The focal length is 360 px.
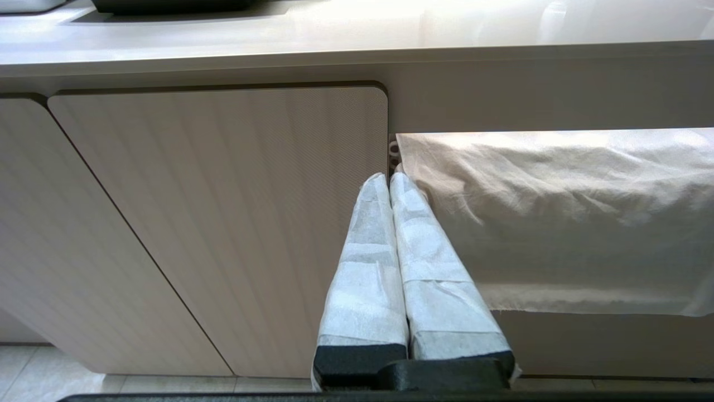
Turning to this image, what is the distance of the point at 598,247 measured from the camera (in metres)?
0.696

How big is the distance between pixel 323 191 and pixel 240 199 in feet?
0.400

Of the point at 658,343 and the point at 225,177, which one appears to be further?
the point at 658,343

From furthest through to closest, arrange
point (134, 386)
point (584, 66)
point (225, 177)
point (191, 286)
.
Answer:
point (134, 386) > point (191, 286) > point (225, 177) > point (584, 66)

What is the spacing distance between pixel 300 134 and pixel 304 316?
1.445ft

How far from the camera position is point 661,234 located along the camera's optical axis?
26.55 inches

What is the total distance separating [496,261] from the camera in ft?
2.378

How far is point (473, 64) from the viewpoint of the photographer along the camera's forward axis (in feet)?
1.266

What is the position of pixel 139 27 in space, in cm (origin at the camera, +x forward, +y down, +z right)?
(47.1, -23.4, -28.8)

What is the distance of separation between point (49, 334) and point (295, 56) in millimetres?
996

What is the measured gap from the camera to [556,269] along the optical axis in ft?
2.359

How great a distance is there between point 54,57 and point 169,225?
0.259 m

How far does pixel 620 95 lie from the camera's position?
40.5 centimetres

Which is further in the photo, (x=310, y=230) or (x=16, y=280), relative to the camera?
(x=16, y=280)

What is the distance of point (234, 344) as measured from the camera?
0.847 m

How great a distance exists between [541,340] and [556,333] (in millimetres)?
38

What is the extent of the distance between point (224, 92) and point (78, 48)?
187mm

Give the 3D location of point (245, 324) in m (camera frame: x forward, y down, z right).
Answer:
(0.775, 0.254, -0.243)

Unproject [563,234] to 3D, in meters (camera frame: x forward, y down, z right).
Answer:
(0.695, 0.055, 0.394)

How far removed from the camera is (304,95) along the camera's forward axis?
0.404 metres

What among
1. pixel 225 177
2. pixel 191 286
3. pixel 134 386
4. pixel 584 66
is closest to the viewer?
pixel 584 66

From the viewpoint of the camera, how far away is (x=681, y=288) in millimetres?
690

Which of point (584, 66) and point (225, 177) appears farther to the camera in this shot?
point (225, 177)
